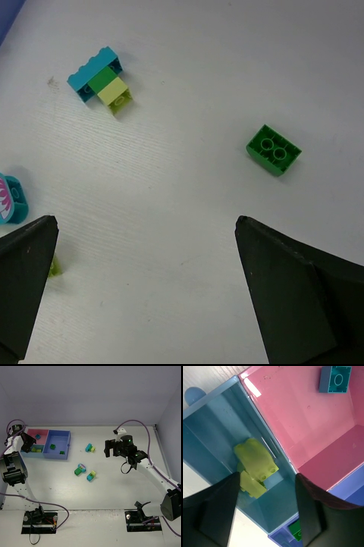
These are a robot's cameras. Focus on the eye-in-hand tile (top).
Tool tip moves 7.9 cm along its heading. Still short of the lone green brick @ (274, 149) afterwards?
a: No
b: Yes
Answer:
b
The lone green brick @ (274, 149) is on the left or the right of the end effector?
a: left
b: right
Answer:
b
